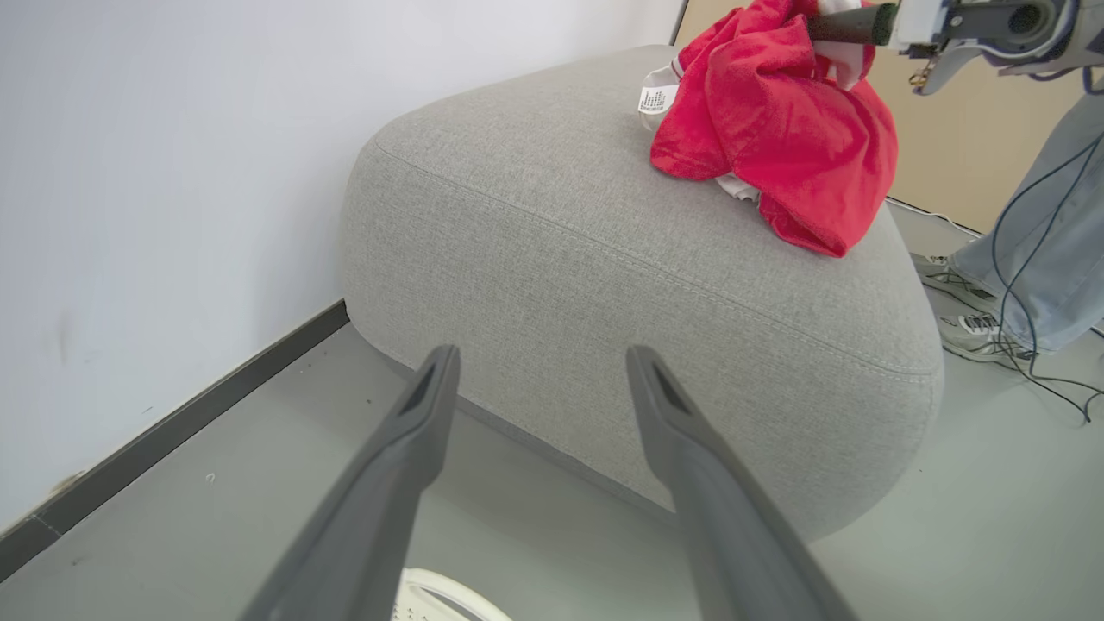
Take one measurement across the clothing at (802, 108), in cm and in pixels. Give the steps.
True size ≈ 18.4 cm
Opposite edges: (687, 45), (896, 161)
Size in the image = √((896 − 687)² + (161 − 45)²) = 239 px
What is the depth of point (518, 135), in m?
0.36
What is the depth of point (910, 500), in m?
0.58
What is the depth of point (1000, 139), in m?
1.32
